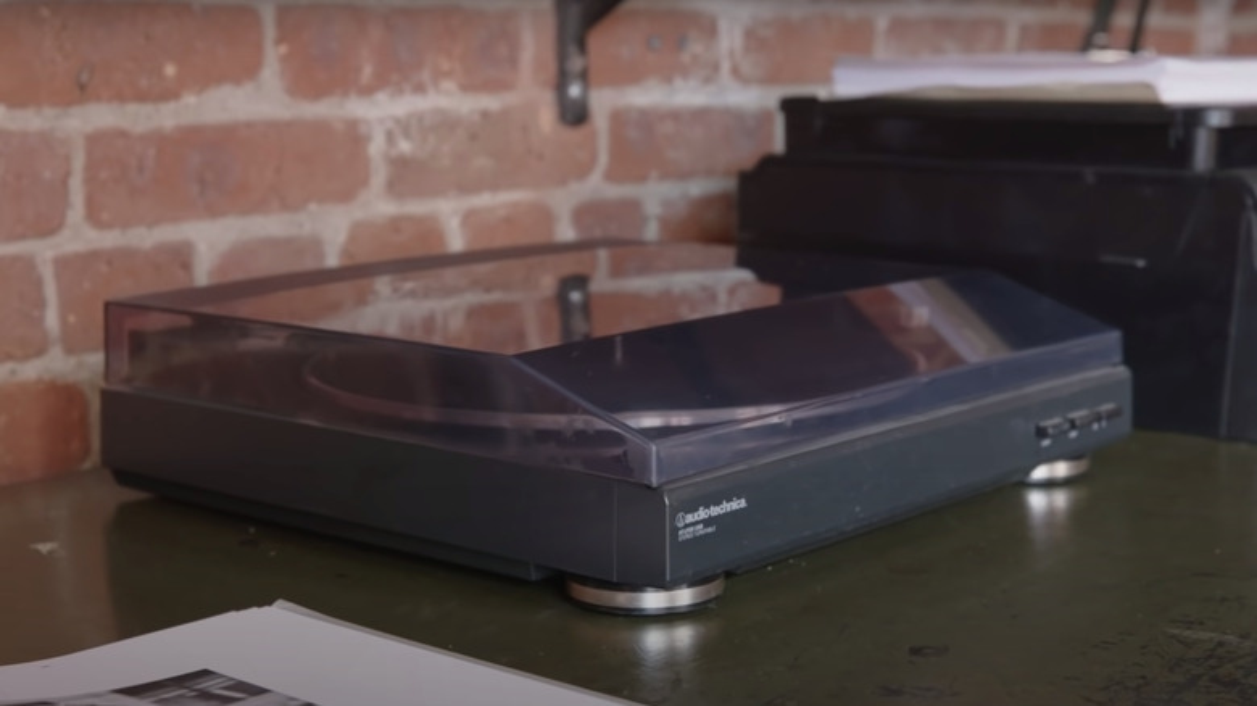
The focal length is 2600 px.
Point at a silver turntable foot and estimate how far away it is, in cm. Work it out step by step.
Position in the image: (643, 597)
Edge pixels: (568, 593), (719, 595)
Size in the image = sqrt((719 - 568)^2 + (595 - 593)^2) = 151 px
True size: about 6.8 cm
Depth = focal length * true size / size in the image = 2600 * 6.8 / 151 = 117.1 cm
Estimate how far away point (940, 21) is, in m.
2.07
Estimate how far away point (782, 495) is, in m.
1.18
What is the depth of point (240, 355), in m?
1.28
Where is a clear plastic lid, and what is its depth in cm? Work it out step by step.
Position in the image: (598, 357)
Edge pixels: (107, 348), (1114, 357)
Size in the image = sqrt((1114 - 107)^2 + (357 - 348)^2) = 1007 px
True size: about 48.9 cm
Depth = focal length * true size / size in the image = 2600 * 48.9 / 1007 = 126.3 cm
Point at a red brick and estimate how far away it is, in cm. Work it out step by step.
Position in the image: (219, 170)
Edge pixels: (84, 179), (365, 157)
Size in the image = sqrt((365 - 84)^2 + (179 - 157)^2) = 282 px
True size: about 16.6 cm
Depth = focal length * true size / size in the image = 2600 * 16.6 / 282 = 153.0 cm
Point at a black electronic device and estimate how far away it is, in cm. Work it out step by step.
Position in the image: (601, 405)
Edge pixels: (102, 413), (1125, 405)
Size in the image = sqrt((1125 - 102)^2 + (413 - 405)^2) = 1023 px
True size: about 48.9 cm
Depth = focal length * true size / size in the image = 2600 * 48.9 / 1023 = 124.3 cm
